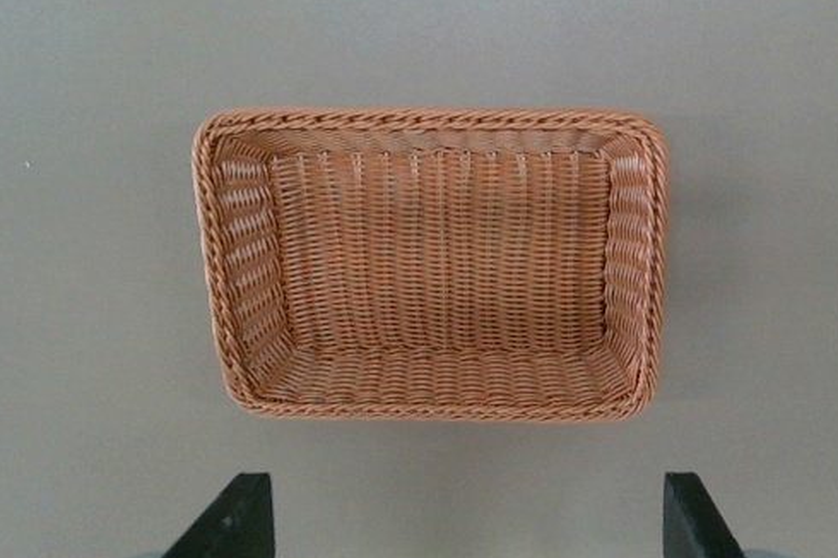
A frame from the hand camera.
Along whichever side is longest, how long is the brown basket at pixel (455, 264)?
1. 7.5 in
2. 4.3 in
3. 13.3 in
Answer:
3.
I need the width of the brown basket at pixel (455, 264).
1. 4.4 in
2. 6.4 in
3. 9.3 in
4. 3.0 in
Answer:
3.
